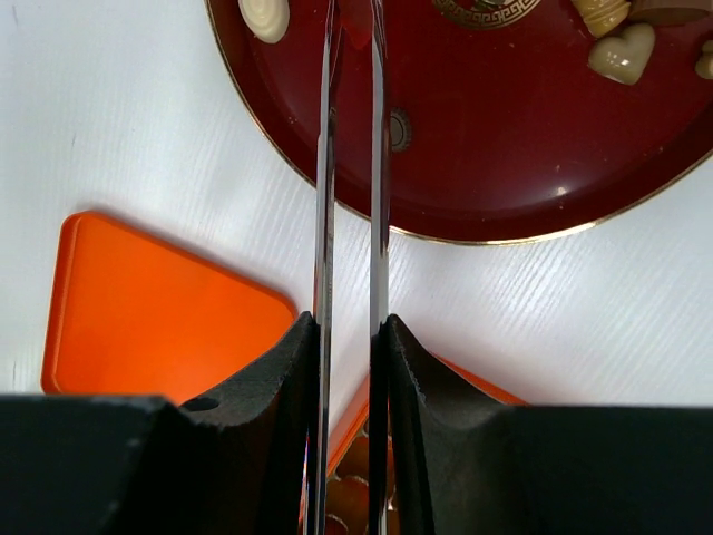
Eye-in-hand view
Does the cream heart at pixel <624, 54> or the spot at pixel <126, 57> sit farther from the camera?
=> The spot at pixel <126, 57>.
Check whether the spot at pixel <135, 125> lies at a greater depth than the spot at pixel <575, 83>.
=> Yes.
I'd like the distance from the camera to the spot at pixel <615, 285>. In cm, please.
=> 26.9 centimeters.
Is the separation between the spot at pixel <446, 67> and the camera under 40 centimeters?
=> Yes.
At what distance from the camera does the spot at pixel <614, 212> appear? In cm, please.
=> 23.1 centimeters.
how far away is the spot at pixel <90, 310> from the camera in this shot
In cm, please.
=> 34.1 centimeters.
